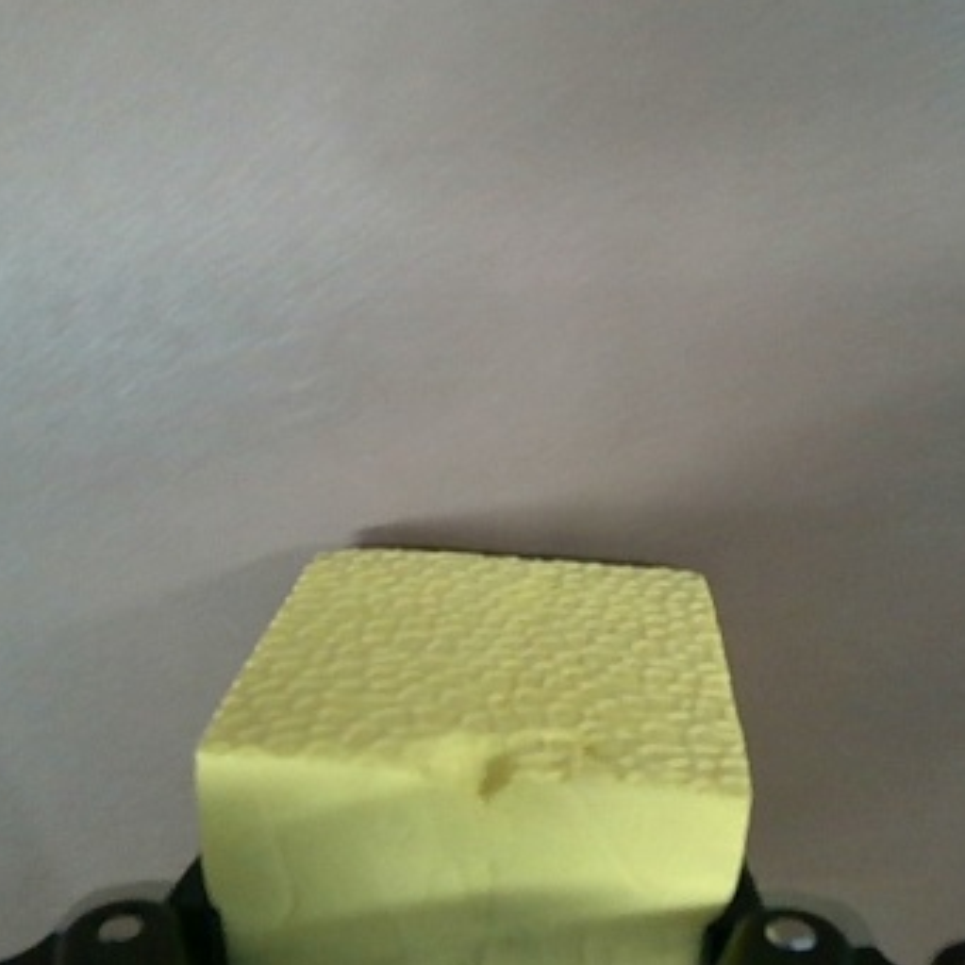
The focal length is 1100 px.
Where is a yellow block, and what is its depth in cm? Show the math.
Pixel: (476, 785)
Opposite edges: (202, 834), (742, 834)
Span in pixels = 742 - 202 = 540 px
Actual span ≈ 5.8 cm
Depth = focal length · actual span / span in pixels = 1100 · 5.8 / 540 = 11.8 cm
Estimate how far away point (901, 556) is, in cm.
17.4
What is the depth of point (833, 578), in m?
0.176
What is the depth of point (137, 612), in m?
0.184
